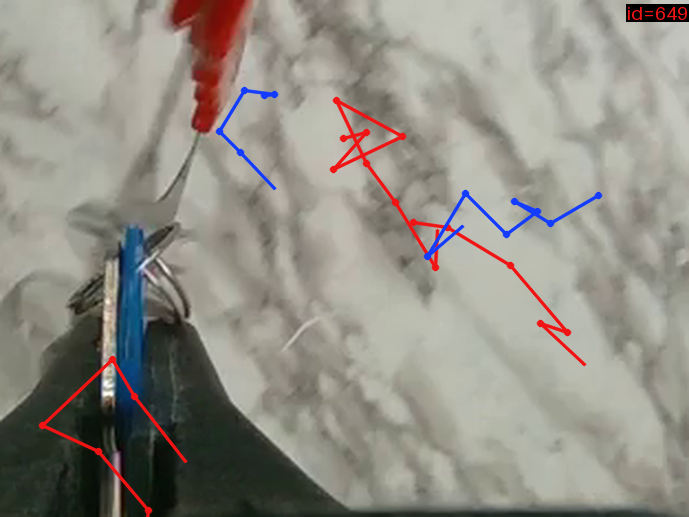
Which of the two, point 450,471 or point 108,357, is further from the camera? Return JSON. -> {"answer": "point 450,471"}
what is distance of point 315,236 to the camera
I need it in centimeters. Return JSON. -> {"answer_cm": 48.1}
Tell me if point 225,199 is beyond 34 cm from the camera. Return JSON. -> {"answer": true}
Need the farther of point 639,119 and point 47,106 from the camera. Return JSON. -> {"answer": "point 639,119"}
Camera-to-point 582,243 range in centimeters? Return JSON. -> {"answer_cm": 56.8}
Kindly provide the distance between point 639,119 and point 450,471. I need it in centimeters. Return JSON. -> {"answer_cm": 25.4}
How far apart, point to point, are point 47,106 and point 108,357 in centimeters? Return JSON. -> {"answer_cm": 32.9}
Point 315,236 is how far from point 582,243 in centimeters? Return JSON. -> {"answer_cm": 17.0}
